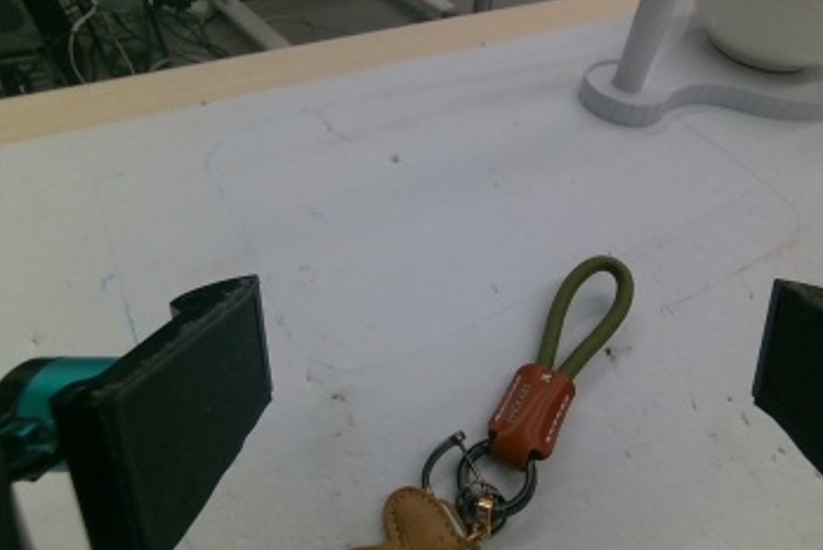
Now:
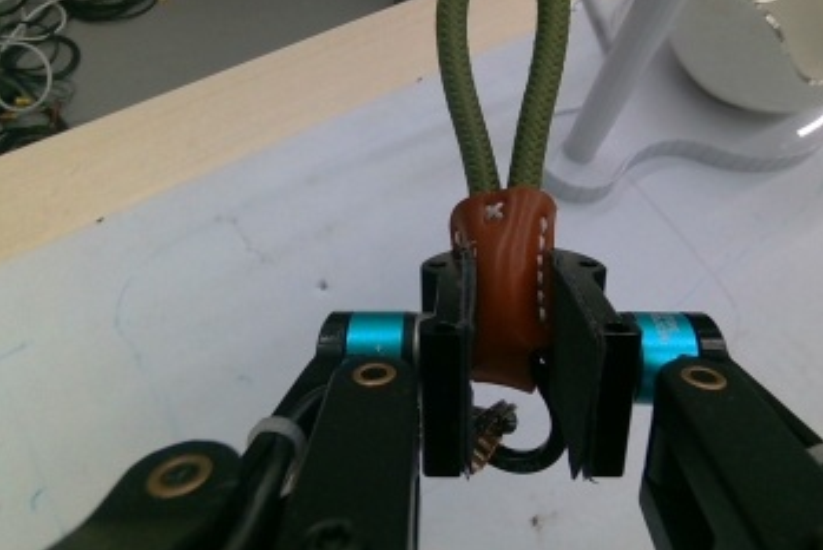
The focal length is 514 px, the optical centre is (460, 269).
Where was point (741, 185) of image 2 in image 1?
[780, 128]
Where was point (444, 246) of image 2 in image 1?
[507, 143]
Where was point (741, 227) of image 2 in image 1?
[786, 155]
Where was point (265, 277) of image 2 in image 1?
[343, 149]
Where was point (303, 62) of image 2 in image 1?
[383, 41]
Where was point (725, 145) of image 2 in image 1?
[760, 91]
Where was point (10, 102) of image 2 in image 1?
hidden
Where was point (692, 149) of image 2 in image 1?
[729, 97]
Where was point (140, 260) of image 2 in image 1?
[234, 129]
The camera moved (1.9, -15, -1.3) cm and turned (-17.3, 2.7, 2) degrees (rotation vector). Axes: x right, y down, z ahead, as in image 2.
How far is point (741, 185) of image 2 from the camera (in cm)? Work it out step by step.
Match in image 1: (780, 128)
Lens distortion: small
Without the rotation = (780, 128) rotated by (17.3, -2.7, -2) degrees = (782, -65)
Shift in y = -65 - 185 = -250 px
Pixels from centre = -65 - 269 = -334 px
Depth = (focal length * move down - pixels from centre * move ahead) / shift = (514 * (-15) - (-334) * (-1.3)) / (-250) = (-7710 - 434.2) / (-250) = -8144.2 / (-250) = 32.6 cm
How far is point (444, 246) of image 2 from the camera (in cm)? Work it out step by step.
Match in image 1: (507, 143)
Lens distortion: small
Without the rotation = (507, 143) rotated by (17.3, -2.7, -2) degrees = (479, -41)
Shift in y = -41 - 246 = -287 px
Pixels from centre = -41 - 269 = -310 px
Depth = (focal length * move down - pixels from centre * move ahead) / shift = (514 * (-15) - (-310) * (-1.3)) / (-287) = (-7710 - 403) / (-287) = -8113 / (-287) = 28.3 cm
